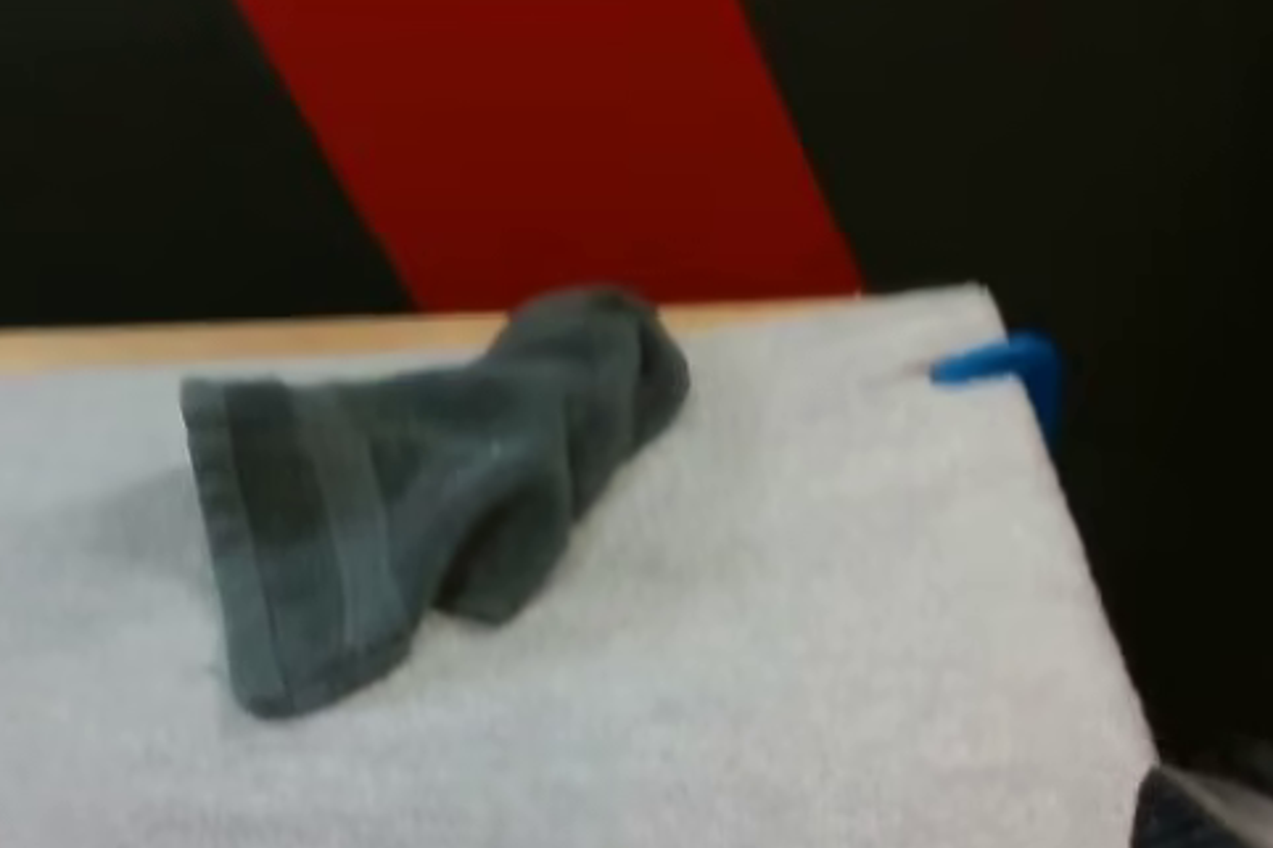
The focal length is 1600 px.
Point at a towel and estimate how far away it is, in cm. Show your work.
Pixel: (363, 503)
Edges: (212, 554), (633, 453)
Size in pixels = √((633 - 212)² + (554 - 453)²) = 433 px
Physical size ≈ 17.7 cm
Distance from the camera = focal length × physical size / size in pixels = 1600 × 17.7 / 433 = 65.4 cm
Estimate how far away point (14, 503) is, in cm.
68.6
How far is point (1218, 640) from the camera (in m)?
1.067
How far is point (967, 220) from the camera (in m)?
0.891
